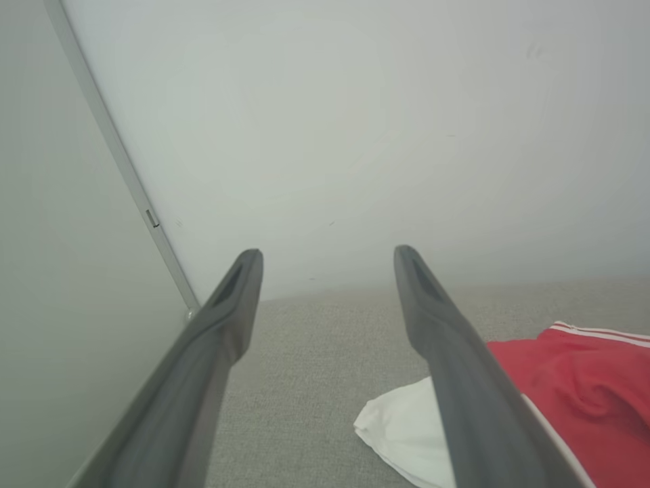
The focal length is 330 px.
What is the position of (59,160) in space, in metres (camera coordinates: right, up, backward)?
(-0.401, 0.125, -0.504)

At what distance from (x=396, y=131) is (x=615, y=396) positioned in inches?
15.97

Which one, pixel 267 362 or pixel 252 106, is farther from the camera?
pixel 252 106

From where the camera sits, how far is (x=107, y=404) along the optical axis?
1.769ft

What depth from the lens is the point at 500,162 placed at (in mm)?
465

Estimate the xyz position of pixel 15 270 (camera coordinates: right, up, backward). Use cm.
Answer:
(-40.9, -3.5, -44.4)

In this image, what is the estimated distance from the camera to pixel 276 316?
446 millimetres

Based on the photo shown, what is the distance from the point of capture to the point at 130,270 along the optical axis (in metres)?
0.604

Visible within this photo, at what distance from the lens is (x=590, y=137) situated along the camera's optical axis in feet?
1.380

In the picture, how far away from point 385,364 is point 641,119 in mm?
463

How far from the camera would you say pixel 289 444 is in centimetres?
26.5

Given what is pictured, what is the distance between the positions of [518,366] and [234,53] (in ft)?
1.761

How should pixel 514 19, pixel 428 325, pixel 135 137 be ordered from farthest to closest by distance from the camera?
pixel 135 137
pixel 514 19
pixel 428 325

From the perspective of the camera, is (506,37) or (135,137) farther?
(135,137)

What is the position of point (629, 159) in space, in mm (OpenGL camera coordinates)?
(419, 116, -418)

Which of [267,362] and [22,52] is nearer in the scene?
[267,362]

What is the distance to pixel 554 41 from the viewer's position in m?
0.386

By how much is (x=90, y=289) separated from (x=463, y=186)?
604 mm

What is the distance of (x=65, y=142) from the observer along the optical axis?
514 millimetres

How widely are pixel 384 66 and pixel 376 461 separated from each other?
46.1cm

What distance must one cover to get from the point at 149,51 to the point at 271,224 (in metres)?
0.337

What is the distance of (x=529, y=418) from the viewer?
0.054 metres

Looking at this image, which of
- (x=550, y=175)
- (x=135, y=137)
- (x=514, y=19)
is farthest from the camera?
(x=135, y=137)
